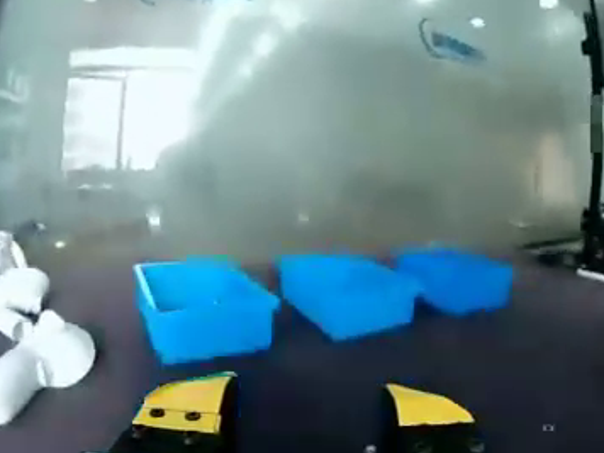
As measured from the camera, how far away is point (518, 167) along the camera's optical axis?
37.03 inches

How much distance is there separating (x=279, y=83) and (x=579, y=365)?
0.652 metres

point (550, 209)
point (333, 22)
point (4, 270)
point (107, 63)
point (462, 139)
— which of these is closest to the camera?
point (4, 270)

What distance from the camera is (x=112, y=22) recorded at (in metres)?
0.518

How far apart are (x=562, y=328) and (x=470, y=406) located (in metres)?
0.231

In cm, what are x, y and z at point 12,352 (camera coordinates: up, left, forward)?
(-9.6, 22.1, 19.7)

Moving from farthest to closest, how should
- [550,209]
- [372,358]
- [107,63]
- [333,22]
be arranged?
[550,209]
[333,22]
[107,63]
[372,358]

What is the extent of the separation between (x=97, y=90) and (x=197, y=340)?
49.7 centimetres

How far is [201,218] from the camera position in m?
0.643

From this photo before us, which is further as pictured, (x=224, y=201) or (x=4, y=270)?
(x=224, y=201)

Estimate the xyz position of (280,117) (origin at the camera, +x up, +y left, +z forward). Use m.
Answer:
(0.206, 0.041, 0.664)

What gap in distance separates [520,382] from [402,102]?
65.2 centimetres

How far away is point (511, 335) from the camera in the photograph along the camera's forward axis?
1.167 feet

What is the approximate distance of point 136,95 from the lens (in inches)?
22.18

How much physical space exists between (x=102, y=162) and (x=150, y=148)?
0.092m

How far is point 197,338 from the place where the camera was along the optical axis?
0.976ft

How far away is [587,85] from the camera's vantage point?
1098mm

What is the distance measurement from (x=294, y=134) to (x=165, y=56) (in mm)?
289

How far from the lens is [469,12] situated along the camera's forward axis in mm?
793

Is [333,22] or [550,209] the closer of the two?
[333,22]

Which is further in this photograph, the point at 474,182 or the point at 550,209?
the point at 550,209

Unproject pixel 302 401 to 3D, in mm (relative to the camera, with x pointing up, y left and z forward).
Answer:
(-133, 0, 252)

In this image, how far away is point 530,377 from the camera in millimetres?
261
